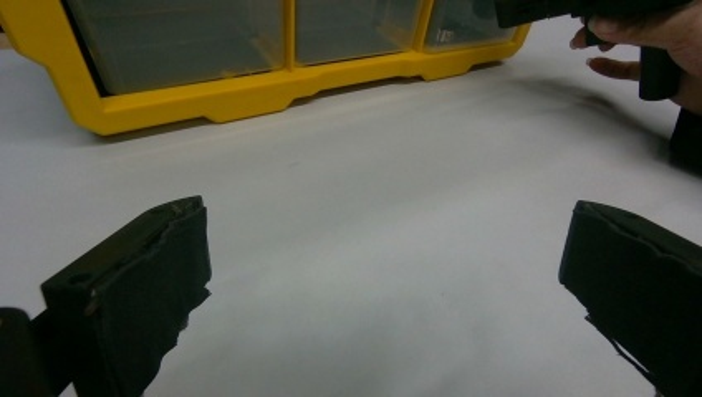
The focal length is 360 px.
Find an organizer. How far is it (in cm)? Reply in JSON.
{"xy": [154, 62], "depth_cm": 21.4}
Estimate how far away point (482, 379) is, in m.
0.14
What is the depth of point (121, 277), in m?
0.06
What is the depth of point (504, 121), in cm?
29.3
